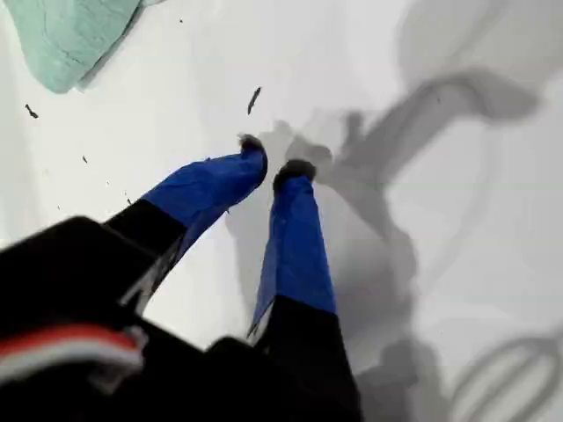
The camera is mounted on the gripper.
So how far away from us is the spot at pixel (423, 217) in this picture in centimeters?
roughly 15.5 centimetres
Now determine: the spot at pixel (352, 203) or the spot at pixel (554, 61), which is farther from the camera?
the spot at pixel (352, 203)
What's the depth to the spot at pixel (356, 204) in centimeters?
roughly 16.4 centimetres
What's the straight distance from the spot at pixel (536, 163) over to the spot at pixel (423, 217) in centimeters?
roughly 3.9 centimetres
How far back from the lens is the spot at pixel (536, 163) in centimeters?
roughly 13.2 centimetres
